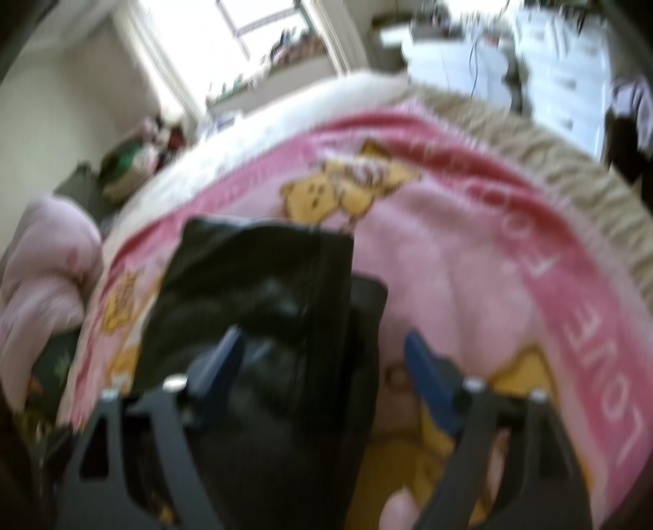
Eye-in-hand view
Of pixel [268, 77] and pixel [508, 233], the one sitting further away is pixel [268, 77].
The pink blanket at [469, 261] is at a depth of 20.1 centimetres.
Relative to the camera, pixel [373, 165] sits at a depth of 35.8 centimetres.
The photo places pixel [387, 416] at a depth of 15.6 centimetres.
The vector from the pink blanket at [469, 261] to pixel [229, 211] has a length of 42.4 centimetres.
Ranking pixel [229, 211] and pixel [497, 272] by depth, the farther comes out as pixel [229, 211].
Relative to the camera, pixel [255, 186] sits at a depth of 48.4 centimetres.
